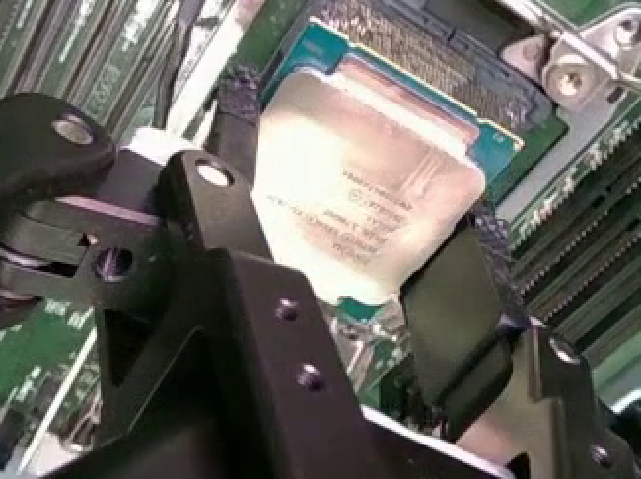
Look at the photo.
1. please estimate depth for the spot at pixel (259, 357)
7.6 cm
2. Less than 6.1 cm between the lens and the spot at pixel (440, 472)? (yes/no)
no
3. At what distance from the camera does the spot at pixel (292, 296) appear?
8.7 cm
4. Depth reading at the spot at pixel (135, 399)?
9.5 cm
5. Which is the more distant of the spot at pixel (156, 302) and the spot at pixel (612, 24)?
the spot at pixel (612, 24)
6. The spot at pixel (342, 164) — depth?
14.3 cm
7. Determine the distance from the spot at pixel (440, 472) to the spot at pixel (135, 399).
3.7 cm
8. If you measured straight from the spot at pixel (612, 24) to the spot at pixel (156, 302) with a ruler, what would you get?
10.0 cm
